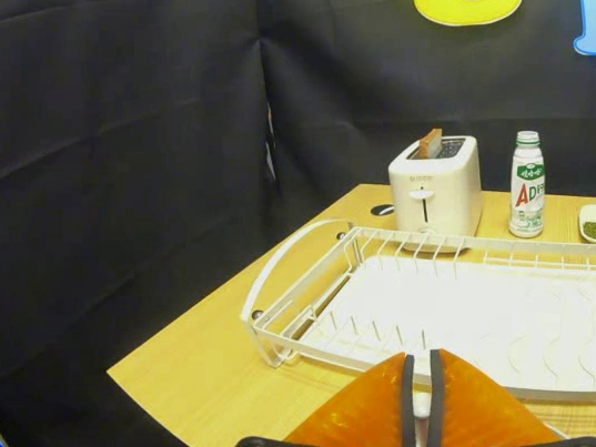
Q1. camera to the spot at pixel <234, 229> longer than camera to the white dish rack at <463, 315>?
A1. yes

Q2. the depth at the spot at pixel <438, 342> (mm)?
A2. 364 mm

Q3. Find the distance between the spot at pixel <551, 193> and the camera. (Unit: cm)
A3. 72.0 cm

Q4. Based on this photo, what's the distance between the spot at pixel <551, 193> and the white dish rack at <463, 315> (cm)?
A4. 56.9 cm

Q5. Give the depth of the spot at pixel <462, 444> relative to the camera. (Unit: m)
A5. 0.073 m

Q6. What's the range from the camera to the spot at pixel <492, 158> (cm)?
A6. 76.9 cm

